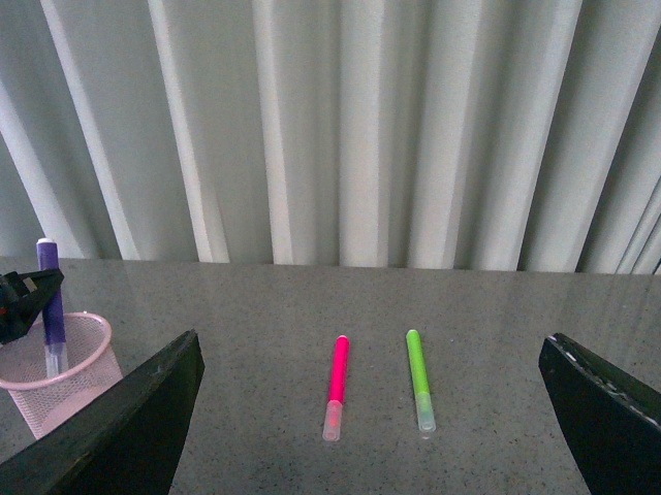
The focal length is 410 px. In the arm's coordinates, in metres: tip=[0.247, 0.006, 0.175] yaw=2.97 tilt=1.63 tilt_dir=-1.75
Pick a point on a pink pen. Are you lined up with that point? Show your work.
Pink pen: pixel (341, 356)
Where the gripper would land, going straight down: below the picture
Error right in the picture ≈ -0.004 m
Error up in the picture ≈ 0.275 m
Picture right, in the arm's axes = (cos(yaw), sin(yaw)) = (cos(2.97), sin(2.97)) = (-0.985, 0.171)
Picture up, in the arm's axes = (-sin(yaw), cos(yaw)) = (-0.171, -0.985)
Move = error right * picture right + error up * picture up = -0.004 * (-0.985, 0.171) + 0.275 * (-0.171, -0.985) = (-0.043, -0.272) m
New position = tip + move = (0.247, 0.006) + (-0.043, -0.272) = (0.204, -0.266) m
Length of the move = sqrt((-0.043)^2 + (-0.272)^2) = 0.275 m
Lined up (within 0.02 m)? 0.275 >= 0.02, so no
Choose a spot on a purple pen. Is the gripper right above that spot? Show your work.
Purple pen: pixel (46, 248)
Where the gripper would land, going straight down: below the picture
Error right in the picture ≈ -0.247 m
Error up in the picture ≈ 0.224 m
Picture right, in the arm's axes = (cos(yaw), sin(yaw)) = (cos(2.97), sin(2.97)) = (-0.985, 0.171)
Picture up, in the arm's axes = (-sin(yaw), cos(yaw)) = (-0.171, -0.985)
Move = error right * picture right + error up * picture up = -0.247 * (-0.985, 0.171) + 0.224 * (-0.171, -0.985) = (0.205, -0.263) m
New position = tip + move = (0.247, 0.006) + (0.205, -0.263) = (0.452, -0.257) m
Length of the move = sqrt(0.205^2 + (-0.263)^2) = 0.333 m
Lined up (within 0.02 m)? 0.333 >= 0.02, so no
